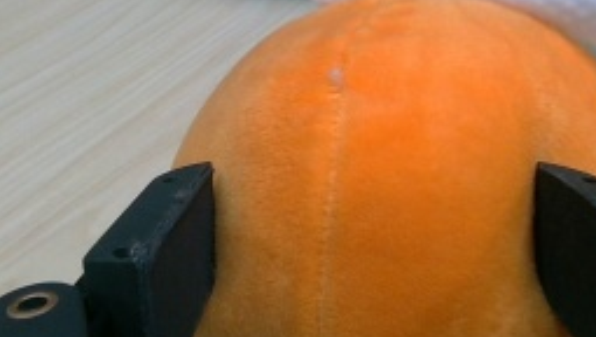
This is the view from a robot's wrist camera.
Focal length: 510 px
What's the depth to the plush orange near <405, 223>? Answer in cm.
7.8 cm
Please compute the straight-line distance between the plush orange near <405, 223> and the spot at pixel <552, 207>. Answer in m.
0.025 m
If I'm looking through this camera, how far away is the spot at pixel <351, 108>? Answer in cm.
8.4 cm
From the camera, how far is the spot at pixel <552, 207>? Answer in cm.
8.0 cm
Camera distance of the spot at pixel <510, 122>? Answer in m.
0.086 m
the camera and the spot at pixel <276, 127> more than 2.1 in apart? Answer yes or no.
yes
